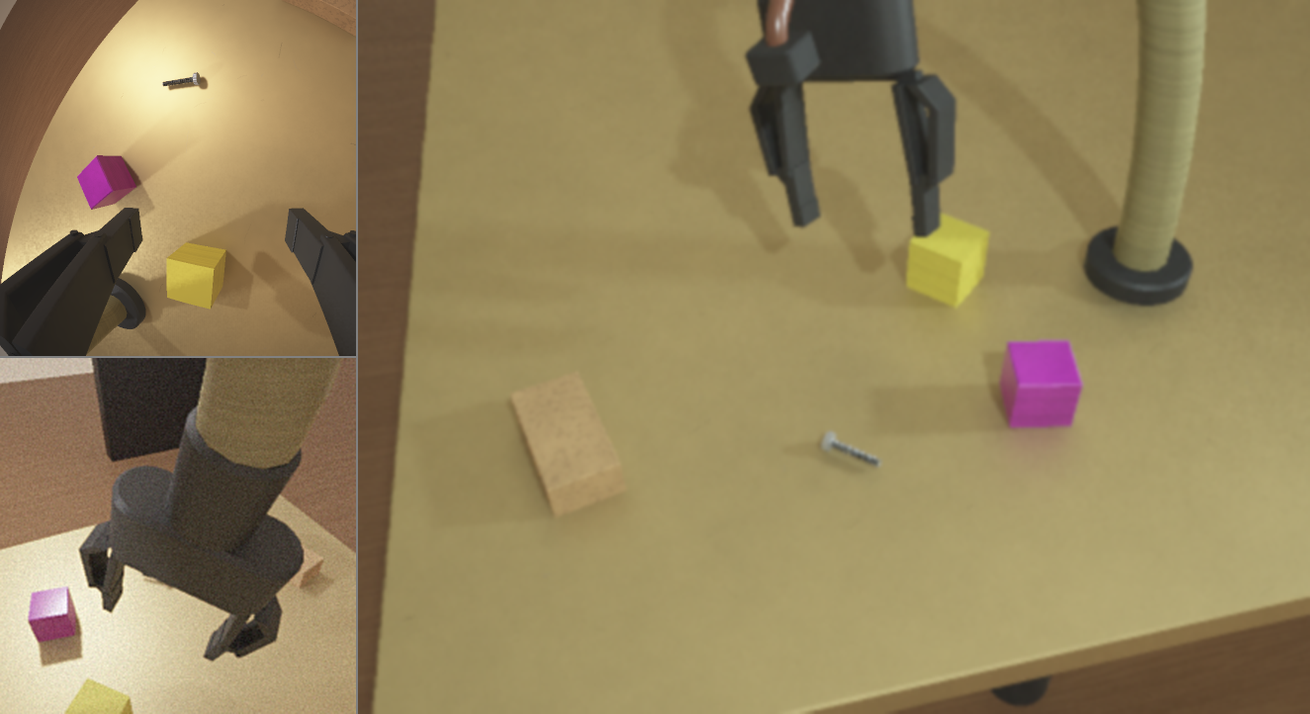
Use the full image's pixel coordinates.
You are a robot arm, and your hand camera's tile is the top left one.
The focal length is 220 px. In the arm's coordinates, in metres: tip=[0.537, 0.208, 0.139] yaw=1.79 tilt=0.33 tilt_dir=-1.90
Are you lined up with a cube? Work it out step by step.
Cube: pixel (105, 181)
Going straight down, the gripper lands at: (239, 201)
Gap right in the picture ≈ -0.139 m
Gap up in the picture ≈ 0.022 m
Picture right, in the arm's axes = (cos(yaw), sin(yaw)) = (cos(1.79), sin(1.79)) = (-0.217, 0.976)
Picture up, in the arm's axes = (-sin(yaw), cos(yaw)) = (-0.976, -0.217)
Move = gap right · picture right + gap up · picture up = -0.139 · (-0.217, 0.976) + 0.022 · (-0.976, -0.217) = (0.009, -0.140) m
Goal = tip + move = (0.537, 0.208) + (0.009, -0.140) = (0.546, 0.068) m
Length of the move = √(0.009² + (-0.140)²) = 0.140 m
Lined up (within 0.02 m)? 0.140 ≥ 0.02, so no
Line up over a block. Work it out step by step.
Block: pixel (196, 274)
Going straight down, the gripper lands at: (239, 201)
Gap right in the picture ≈ -0.031 m
Gap up in the picture ≈ -0.065 m
Picture right, in the arm's axes = (cos(yaw), sin(yaw)) = (cos(1.79), sin(1.79)) = (-0.217, 0.976)
Picture up, in the arm's axes = (-sin(yaw), cos(yaw)) = (-0.976, -0.217)
Move = gap right · picture right + gap up · picture up = -0.031 · (-0.217, 0.976) + (-0.065) · (-0.976, -0.217) = (0.070, -0.016) m
Goal = tip + move = (0.537, 0.208) + (0.070, -0.016) = (0.607, 0.192) m
Length of the move = √(0.070² + (-0.016)²) = 0.072 m
Lined up before the move (within 0.02 m)? 0.072 ≥ 0.02, so no
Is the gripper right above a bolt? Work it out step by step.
Bolt: pixel (195, 79)
Going straight down, the gripper lands at: (239, 201)
Gap right in the picture ≈ -0.045 m
Gap up in the picture ≈ 0.131 m
Picture right, in the arm's axes = (cos(yaw), sin(yaw)) = (cos(1.79), sin(1.79)) = (-0.217, 0.976)
Picture up, in the arm's axes = (-sin(yaw), cos(yaw)) = (-0.976, -0.217)
Move = gap right · picture right + gap up · picture up = -0.045 · (-0.217, 0.976) + 0.131 · (-0.976, -0.217) = (-0.118, -0.072) m
Goal = tip + move = (0.537, 0.208) + (-0.118, -0.072) = (0.419, 0.136) m
Length of the move = √((-0.118)² + (-0.072)²) = 0.138 m
Lined up (within 0.02 m)? 0.138 ≥ 0.02, so no
